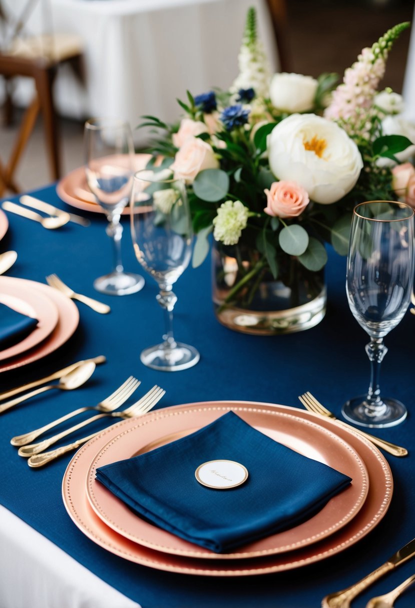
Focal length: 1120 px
Estimate the actual length of the wine glass at <378, 295>.
Answer: I make the wine glass at <378, 295> about 23.5 cm.
4 cm: is the wine glass at <378, 295> wider than that? (yes/no)
Answer: Yes
What's the camera depth reading for the clear glass vase?
Answer: 138.4 cm.
How much does the clear glass vase measure along its longest side?
Answer: I'd guess 14.7 cm.
Judging true size rather than image size, which is larger, the stacked rose gold plate at <254, 554> or the navy blue folded napkin at <229, 508>?
Answer: The stacked rose gold plate is the larger one.
Work out how long the rose gold dinner plate at <228, 566> is.
Answer: It measures roughly 30.1 cm.
